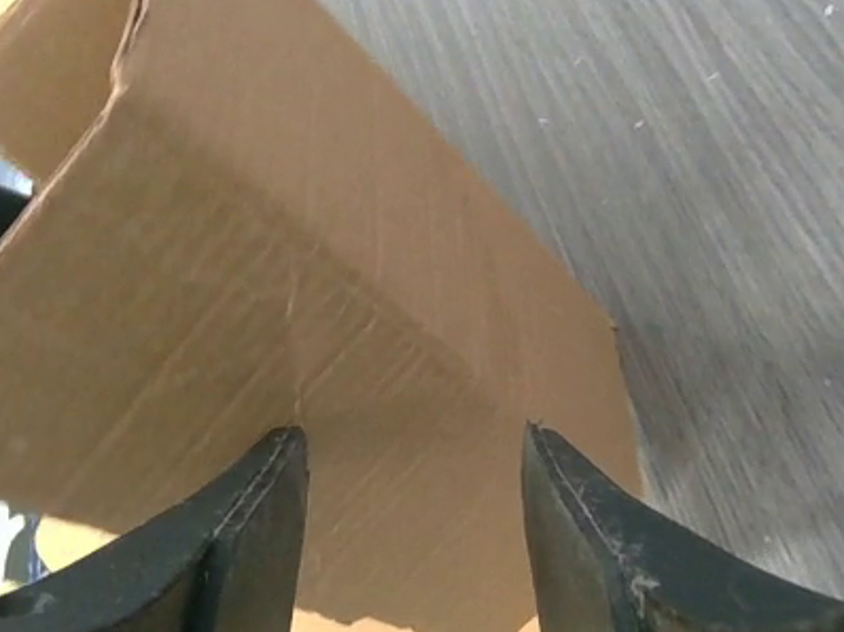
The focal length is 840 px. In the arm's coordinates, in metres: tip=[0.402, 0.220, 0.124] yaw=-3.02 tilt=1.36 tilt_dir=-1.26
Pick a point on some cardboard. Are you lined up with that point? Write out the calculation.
Cardboard: pixel (253, 247)
Where the gripper would land if lowered vertically: (447, 453)
Gap right in the image ~ 0.009 m, ignoring height (the point only appears left of the landing spot because of the viewpoint)
Gap up in the image ~ 0.017 m
Image right, in the arm's axes = (cos(yaw), sin(yaw)) = (cos(-3.02), sin(-3.02)) = (-0.993, -0.121)
Image up, in the arm's axes = (-sin(yaw), cos(yaw)) = (0.121, -0.993)
Move = gap right * image right + gap up * image up = 0.009 * (-0.993, -0.121) + 0.017 * (0.121, -0.993) = (-0.007, -0.018) m
Goal = tip + move = (0.402, 0.220) + (-0.007, -0.018) = (0.395, 0.202) m
Distance to move = sqrt((-0.007)**2 + (-0.018)**2) = 0.019 m
Lined up (within 0.02 m)? 0.019 < 0.02, so yes
